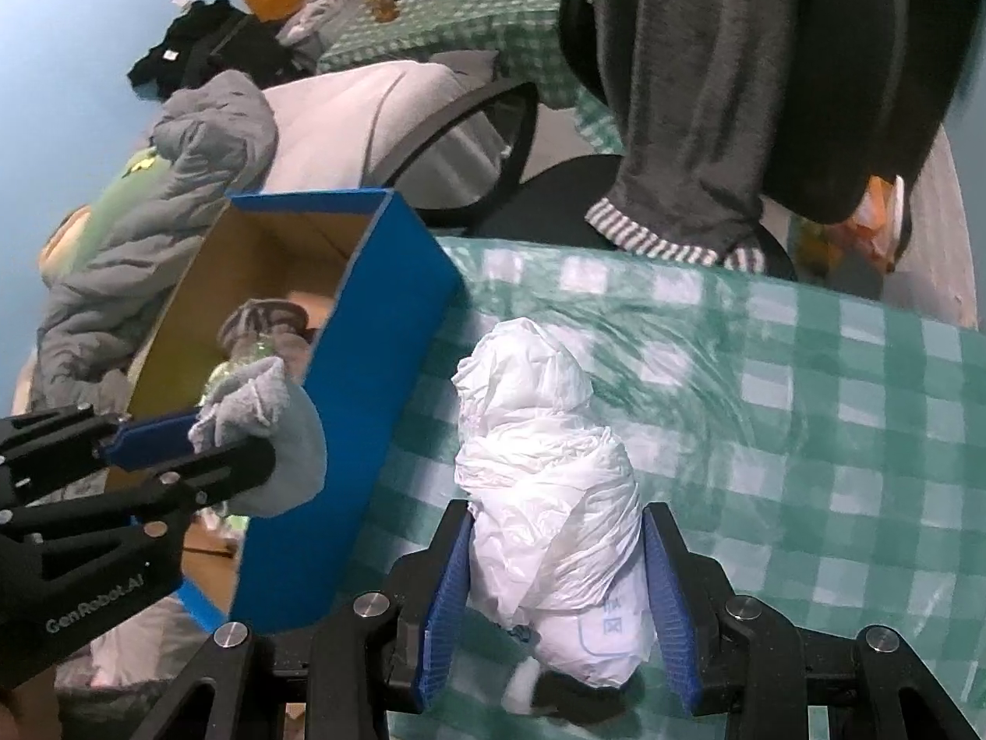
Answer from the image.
<question>Could you tell me how far apart the green-and-white checked cloth located at (870, 463) and the white plastic bag located at (549, 481) really are?</question>
<answer>They're about 25.6 cm apart.</answer>
<question>How far back from the lens is the green-and-white checked cloth located at (870, 463)?</question>
<answer>The green-and-white checked cloth located at (870, 463) sits about 25.8 cm away.</answer>
<question>7 cm of clearance, enough for the white plastic bag located at (549, 481)?</question>
<answer>Yes.</answer>
<question>In this picture, how far from the camera is the white plastic bag located at (549, 481)?</question>
<answer>Roughly 10.1 cm from the viewpoint.</answer>
